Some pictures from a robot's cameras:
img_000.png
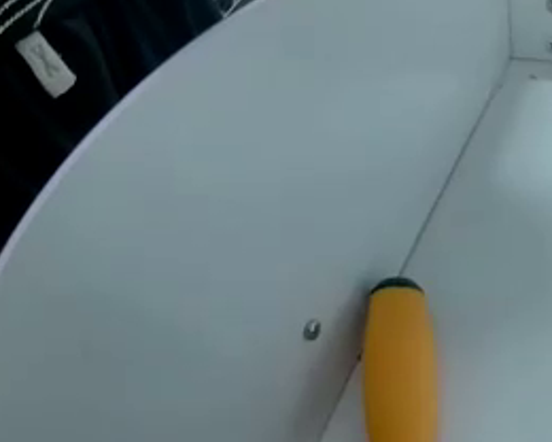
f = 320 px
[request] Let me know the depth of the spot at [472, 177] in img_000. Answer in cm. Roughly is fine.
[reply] 16 cm.
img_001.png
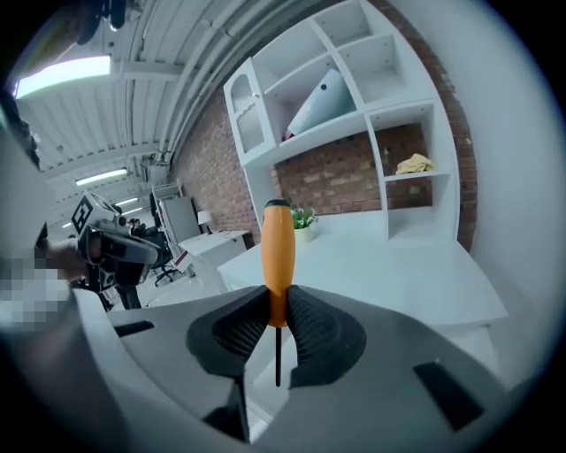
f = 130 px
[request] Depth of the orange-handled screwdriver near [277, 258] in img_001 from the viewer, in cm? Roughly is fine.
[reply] 10 cm.
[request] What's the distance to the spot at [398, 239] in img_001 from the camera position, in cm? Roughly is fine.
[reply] 43 cm.
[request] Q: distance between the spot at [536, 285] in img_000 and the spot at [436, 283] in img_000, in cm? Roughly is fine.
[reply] 5 cm.
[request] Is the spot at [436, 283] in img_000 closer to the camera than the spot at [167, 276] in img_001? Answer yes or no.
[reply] Yes.
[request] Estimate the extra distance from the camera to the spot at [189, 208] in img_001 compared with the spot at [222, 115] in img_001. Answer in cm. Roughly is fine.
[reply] 101 cm.
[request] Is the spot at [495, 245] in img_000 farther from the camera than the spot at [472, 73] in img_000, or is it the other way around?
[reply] The spot at [472, 73] in img_000.
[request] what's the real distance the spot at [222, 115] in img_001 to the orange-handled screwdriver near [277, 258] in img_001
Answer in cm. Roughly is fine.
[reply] 178 cm.
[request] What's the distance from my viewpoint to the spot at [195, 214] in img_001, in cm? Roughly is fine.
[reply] 237 cm.
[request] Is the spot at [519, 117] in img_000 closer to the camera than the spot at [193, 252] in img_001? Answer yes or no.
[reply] Yes.
